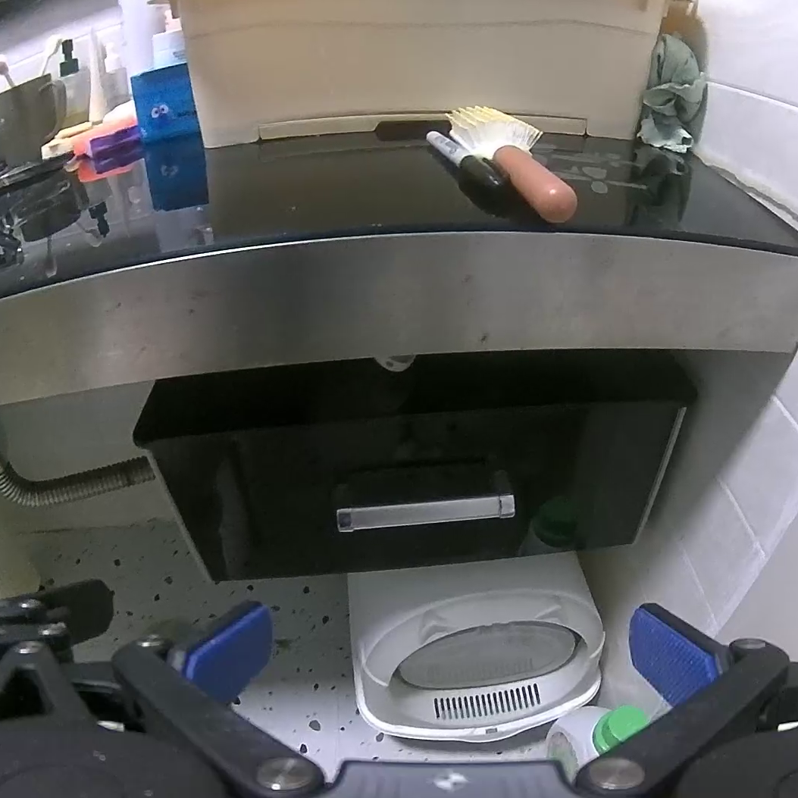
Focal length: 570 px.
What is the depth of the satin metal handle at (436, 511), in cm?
45.8
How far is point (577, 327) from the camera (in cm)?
29.5
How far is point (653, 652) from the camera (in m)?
0.11
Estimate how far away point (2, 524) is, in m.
0.77
